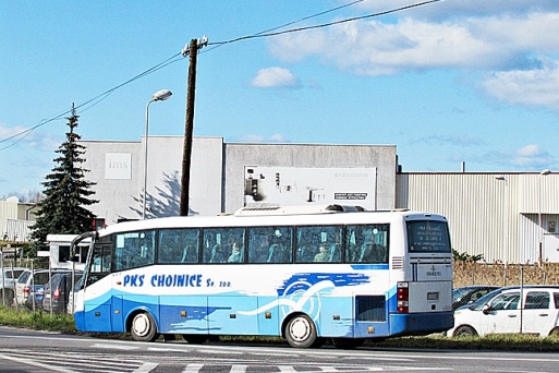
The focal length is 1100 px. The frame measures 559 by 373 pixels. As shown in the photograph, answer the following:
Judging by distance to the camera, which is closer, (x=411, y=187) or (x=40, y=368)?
(x=40, y=368)

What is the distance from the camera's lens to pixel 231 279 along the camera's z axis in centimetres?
2448

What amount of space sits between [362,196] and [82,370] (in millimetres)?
57218

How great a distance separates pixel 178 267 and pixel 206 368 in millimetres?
7330

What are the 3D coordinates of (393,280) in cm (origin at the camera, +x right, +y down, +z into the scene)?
(233, 192, 2247)

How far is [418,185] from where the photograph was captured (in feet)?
240

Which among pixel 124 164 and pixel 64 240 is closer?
pixel 64 240

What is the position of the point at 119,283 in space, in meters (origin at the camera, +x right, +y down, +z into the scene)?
(-3.84, 2.31, 26.25)

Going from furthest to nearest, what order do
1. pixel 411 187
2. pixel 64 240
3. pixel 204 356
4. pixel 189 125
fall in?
1. pixel 411 187
2. pixel 64 240
3. pixel 189 125
4. pixel 204 356

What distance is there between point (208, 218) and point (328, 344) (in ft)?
13.0

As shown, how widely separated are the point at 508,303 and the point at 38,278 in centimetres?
1854

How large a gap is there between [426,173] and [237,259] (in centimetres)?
4961

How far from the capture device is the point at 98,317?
26.7m

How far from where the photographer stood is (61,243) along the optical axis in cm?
5186

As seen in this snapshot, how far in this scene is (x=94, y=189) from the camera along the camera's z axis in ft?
248

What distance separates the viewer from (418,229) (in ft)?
75.1

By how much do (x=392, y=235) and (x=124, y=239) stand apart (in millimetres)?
7197

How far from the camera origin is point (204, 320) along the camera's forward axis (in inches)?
976

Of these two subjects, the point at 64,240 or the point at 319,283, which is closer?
the point at 319,283

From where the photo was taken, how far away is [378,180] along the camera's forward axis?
7420 cm

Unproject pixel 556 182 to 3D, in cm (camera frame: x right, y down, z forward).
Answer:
(1746, -25, 6979)

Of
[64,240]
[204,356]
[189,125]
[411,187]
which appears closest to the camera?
[204,356]

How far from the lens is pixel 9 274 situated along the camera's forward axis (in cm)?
4298
